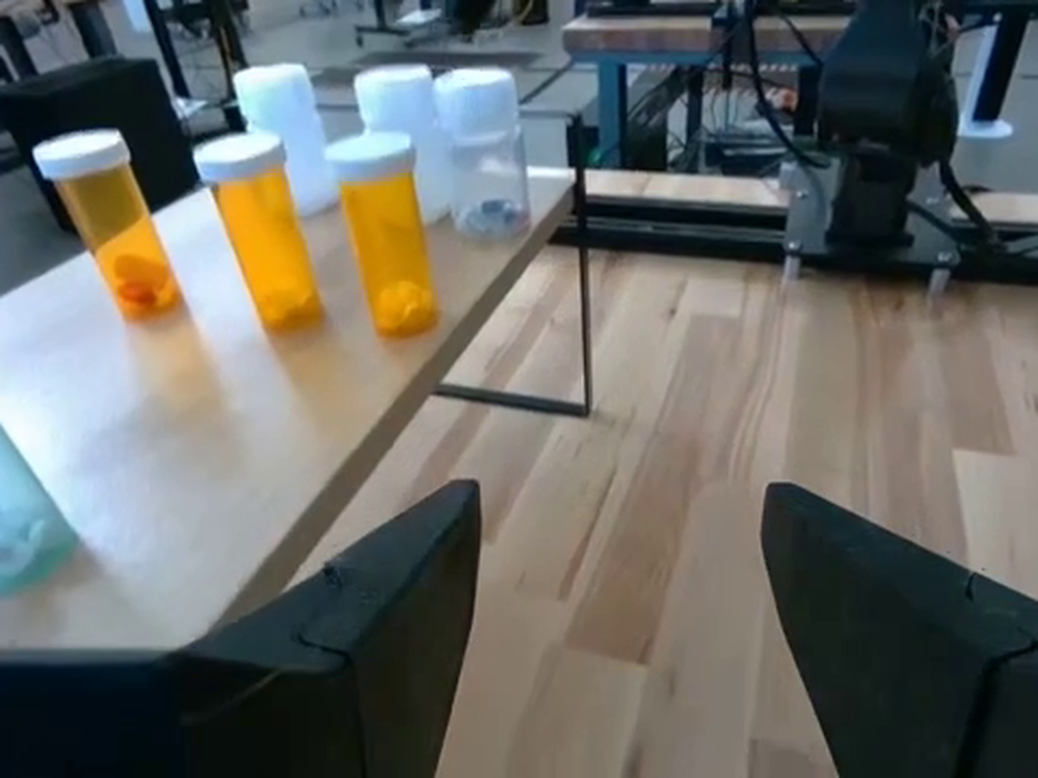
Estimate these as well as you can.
**Question:** Please check if the orange medicine bottle near [83, 158]'s width goes beyond 0.049 m.
1) Yes
2) No
**Answer:** 2) No

**Question:** Estimate depth: the orange medicine bottle near [83, 158].
1) 0.22 m
2) 0.41 m
**Answer:** 1) 0.22 m

